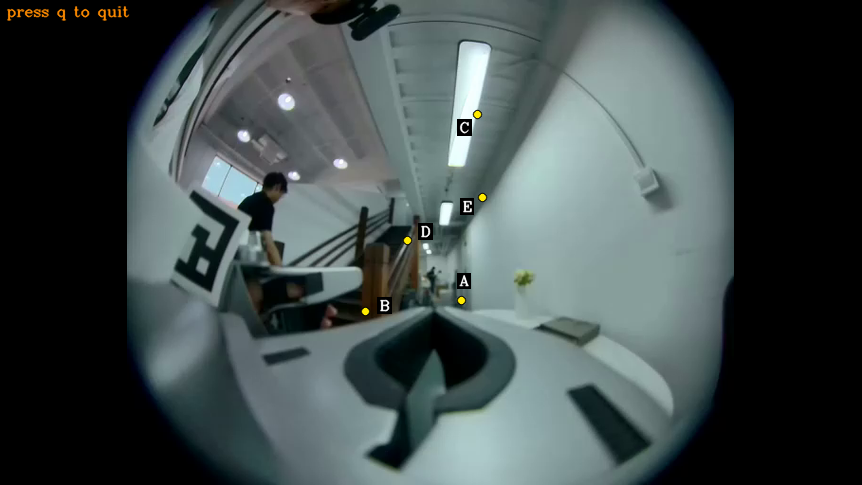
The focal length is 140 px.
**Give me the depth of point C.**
Around 1.17 m.

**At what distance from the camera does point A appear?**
It's 4.34 m away.

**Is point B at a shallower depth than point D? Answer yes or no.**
Yes

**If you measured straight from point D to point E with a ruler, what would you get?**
About 1.52 m, straight-line.

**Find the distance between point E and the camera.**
It's 2.46 m away.

